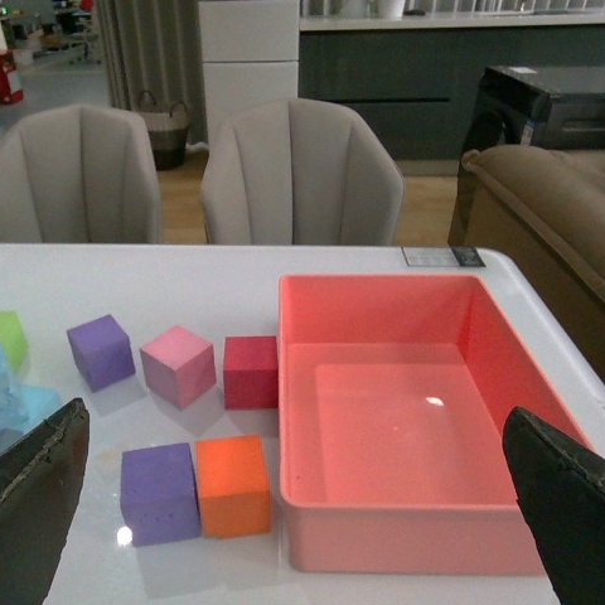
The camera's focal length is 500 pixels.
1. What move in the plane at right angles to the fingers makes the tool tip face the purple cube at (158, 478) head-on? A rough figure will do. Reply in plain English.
Before approaching the purple cube at (158, 478), the arm must first move 4 inches to the left and 11 inches down.
